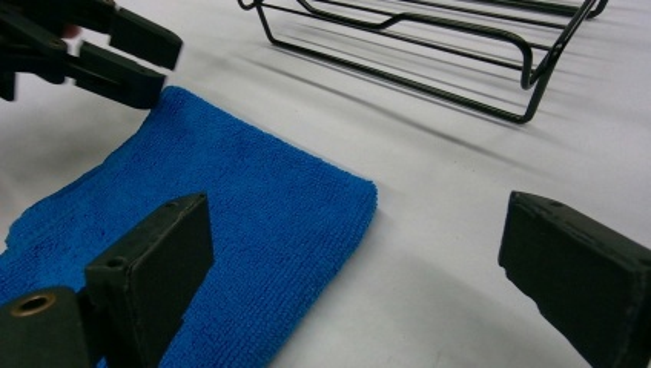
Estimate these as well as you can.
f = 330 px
* **pixel (545, 353) depth from viewpoint:** 11.3 cm
* **pixel (163, 267) depth from viewpoint:** 6.7 cm
* **pixel (553, 94) depth from viewpoint:** 18.1 cm
* **pixel (604, 146) depth from viewpoint:** 15.6 cm
* **pixel (421, 100) depth from viewpoint:** 19.9 cm
* **pixel (277, 174) depth from viewpoint:** 17.2 cm
